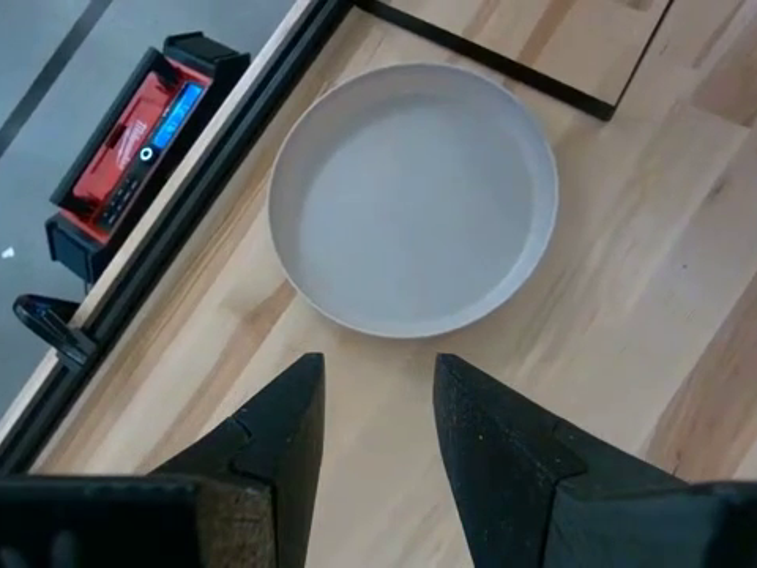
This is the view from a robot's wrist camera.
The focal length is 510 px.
Q: Would moving the gripper 10 centimetres in its pointing direction leave it still before the grey-white plate at pixel x=413, y=199? Reply YES or NO.
A: YES
Q: Test item: indicate whether the grey-white plate at pixel x=413, y=199 is located left or right of the gripper.
A: right
